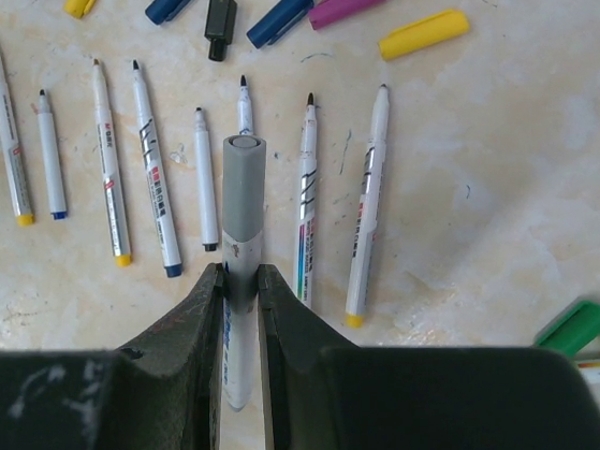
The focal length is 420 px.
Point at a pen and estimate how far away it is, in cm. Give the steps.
Position in the image: (367, 216)
Edge pixels: (353, 327), (384, 85)
Apparent size = √((384 − 353)² + (327 − 85)²) = 244 px
True size ≈ 13.0 cm
Depth = focal length × true size / apparent size = 420 × 13.0 / 244 = 22.4 cm
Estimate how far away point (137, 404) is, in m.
0.040
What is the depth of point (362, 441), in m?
0.032
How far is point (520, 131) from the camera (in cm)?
20.7
